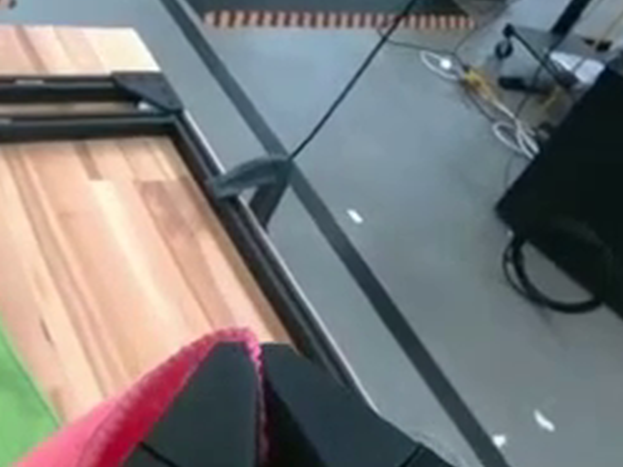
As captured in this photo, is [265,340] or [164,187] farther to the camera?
[164,187]

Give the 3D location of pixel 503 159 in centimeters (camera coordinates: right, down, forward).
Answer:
(67.4, -26.6, 308.0)

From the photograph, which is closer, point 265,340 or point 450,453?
point 265,340

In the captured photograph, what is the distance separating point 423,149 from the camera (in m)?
2.89

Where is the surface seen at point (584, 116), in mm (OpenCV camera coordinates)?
(778, -340, 2526)

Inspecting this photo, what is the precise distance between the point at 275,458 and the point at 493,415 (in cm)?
211.9

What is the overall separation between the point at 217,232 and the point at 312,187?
67.64 inches

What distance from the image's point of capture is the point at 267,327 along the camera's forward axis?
0.70 metres

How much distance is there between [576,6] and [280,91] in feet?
4.94

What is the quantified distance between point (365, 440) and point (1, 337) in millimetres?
519

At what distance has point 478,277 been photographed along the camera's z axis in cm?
250.0

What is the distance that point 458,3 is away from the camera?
13.217 ft

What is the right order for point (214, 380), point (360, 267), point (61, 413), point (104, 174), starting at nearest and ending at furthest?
point (214, 380) < point (61, 413) < point (104, 174) < point (360, 267)

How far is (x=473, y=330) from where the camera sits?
2.32 metres

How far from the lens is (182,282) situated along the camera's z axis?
694mm

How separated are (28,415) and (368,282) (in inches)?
69.90

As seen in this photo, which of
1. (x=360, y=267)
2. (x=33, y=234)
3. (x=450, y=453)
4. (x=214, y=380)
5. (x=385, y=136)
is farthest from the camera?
(x=385, y=136)

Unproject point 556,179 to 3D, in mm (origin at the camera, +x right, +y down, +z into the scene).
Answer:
(726, -163, 2618)

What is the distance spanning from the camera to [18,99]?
29.50 inches

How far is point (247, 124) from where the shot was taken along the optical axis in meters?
2.57

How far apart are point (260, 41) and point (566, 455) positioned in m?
1.70

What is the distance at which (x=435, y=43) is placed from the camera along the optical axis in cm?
358.3

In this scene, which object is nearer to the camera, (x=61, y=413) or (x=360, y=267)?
(x=61, y=413)
